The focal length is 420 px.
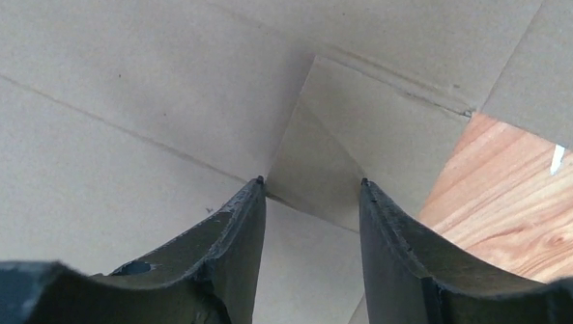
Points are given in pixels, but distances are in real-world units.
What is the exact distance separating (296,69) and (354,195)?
5.0 cm

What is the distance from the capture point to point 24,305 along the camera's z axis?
34 millimetres

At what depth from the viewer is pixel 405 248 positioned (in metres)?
0.086

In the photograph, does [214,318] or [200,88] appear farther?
[200,88]

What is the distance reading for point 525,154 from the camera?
0.139 meters

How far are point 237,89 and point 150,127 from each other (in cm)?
4.0

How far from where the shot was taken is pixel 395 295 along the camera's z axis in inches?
3.25

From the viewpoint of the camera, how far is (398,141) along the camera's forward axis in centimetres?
14.2

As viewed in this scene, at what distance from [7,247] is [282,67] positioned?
15.7cm

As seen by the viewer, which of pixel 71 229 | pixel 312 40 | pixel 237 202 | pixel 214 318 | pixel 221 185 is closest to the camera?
pixel 214 318

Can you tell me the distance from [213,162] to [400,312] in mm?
104

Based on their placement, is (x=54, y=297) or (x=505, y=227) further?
(x=505, y=227)

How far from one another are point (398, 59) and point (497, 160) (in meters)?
0.050

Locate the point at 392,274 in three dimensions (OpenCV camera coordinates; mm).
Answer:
(22, 23, 85)

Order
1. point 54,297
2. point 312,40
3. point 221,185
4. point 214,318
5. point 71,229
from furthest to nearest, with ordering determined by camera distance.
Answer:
point 71,229 → point 221,185 → point 312,40 → point 214,318 → point 54,297

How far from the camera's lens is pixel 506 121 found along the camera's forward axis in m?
0.136

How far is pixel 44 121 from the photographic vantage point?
0.580ft

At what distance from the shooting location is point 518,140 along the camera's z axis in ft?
0.453

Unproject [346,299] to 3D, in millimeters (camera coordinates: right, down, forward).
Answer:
(25, 56, 172)

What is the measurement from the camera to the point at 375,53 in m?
0.137

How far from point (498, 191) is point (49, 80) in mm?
177

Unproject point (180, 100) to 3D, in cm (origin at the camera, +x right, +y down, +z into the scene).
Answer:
(-4.0, -2.3, 16.0)

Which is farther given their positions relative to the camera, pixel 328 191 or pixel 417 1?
pixel 328 191
